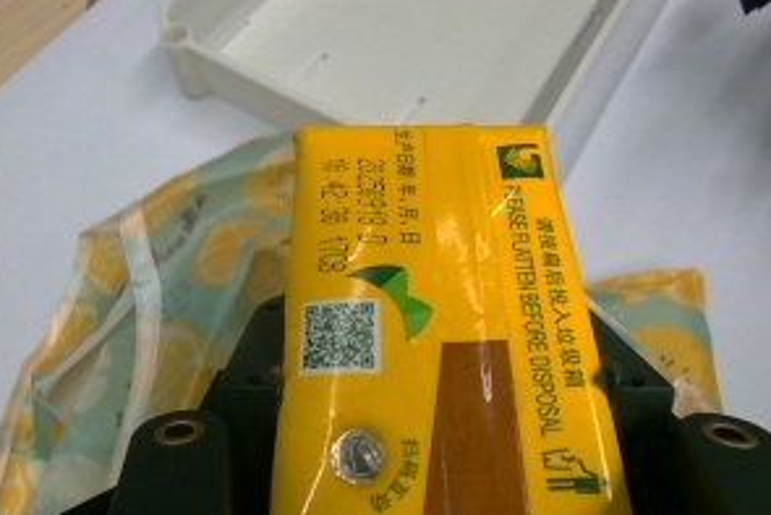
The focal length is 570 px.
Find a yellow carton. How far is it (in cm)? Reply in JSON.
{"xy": [448, 471], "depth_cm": 6.8}
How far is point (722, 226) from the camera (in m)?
0.277
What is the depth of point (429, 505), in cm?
6.6
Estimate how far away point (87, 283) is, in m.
0.229
